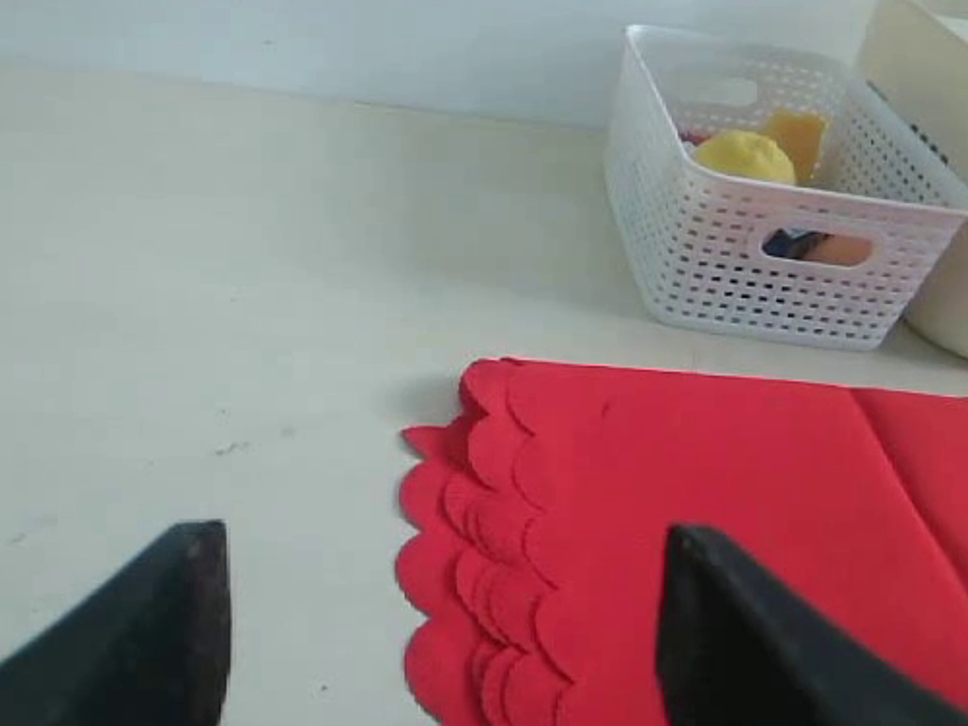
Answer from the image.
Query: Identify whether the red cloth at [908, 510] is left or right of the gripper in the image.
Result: Easy: right.
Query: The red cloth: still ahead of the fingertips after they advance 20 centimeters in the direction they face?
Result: yes
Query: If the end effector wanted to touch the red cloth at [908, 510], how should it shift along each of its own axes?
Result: It's 18.9 centimeters to the right, 13.3 centimeters down and 24.4 centimeters forward in the gripper's frame.
